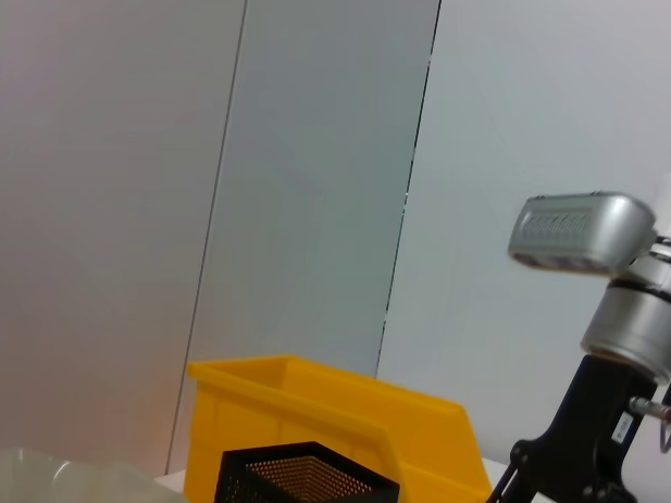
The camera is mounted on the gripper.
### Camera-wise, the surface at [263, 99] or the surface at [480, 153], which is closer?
The surface at [263, 99]

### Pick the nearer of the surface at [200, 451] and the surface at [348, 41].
The surface at [200, 451]

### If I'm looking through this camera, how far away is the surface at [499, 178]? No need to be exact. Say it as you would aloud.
Ninety-three centimetres

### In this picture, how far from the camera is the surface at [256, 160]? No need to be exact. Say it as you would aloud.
Sixty-five centimetres

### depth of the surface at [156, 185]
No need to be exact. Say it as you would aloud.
Fifty-four centimetres

